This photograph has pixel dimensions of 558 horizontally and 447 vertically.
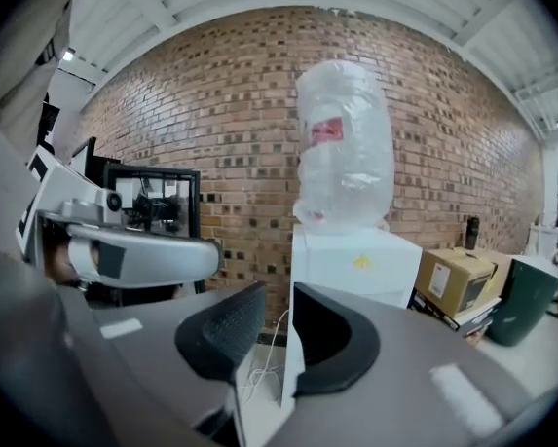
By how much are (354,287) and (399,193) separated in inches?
24.57

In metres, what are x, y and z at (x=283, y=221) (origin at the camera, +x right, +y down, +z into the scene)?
(0.023, -0.009, 0.691)

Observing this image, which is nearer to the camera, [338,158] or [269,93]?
[338,158]

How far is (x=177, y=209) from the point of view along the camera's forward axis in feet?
1.807

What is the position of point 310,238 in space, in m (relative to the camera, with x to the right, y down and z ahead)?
(0.069, 0.033, 0.324)

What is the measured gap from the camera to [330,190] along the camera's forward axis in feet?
0.971

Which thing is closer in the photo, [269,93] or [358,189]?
[358,189]

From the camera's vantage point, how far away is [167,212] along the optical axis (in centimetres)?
52.6

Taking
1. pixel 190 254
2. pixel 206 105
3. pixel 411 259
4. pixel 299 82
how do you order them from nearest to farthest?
pixel 190 254
pixel 411 259
pixel 299 82
pixel 206 105

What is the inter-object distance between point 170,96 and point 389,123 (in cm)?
119.8

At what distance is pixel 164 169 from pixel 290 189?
1.750ft

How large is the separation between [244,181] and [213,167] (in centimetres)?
19.0

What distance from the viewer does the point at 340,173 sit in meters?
0.281

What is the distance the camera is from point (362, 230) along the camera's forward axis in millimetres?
317

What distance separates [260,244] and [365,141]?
611 mm

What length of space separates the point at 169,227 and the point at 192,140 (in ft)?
1.604

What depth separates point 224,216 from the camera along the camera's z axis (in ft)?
2.373

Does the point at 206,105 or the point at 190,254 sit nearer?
the point at 190,254

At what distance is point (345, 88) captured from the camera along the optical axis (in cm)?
23.9

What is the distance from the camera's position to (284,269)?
0.732 meters

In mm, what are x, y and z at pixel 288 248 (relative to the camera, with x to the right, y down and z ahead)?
(47, 123, 711)

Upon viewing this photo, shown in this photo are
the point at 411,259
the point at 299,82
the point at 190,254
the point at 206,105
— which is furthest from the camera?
the point at 206,105

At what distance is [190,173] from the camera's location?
0.535 m
